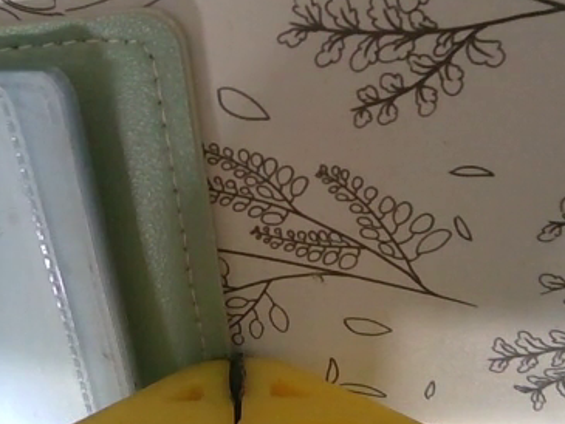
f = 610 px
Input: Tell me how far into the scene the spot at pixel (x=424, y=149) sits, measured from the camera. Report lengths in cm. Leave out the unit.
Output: 7.5
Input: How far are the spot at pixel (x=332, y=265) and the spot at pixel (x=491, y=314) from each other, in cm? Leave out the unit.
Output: 2.2
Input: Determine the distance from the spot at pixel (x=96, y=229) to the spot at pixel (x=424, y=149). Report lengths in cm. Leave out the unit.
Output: 4.2
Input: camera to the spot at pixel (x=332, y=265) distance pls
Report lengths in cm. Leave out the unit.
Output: 8.5
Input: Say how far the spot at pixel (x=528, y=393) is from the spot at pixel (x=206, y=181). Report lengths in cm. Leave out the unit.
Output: 5.5
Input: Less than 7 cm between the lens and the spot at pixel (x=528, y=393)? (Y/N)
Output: N
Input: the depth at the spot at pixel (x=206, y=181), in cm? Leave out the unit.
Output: 7.9
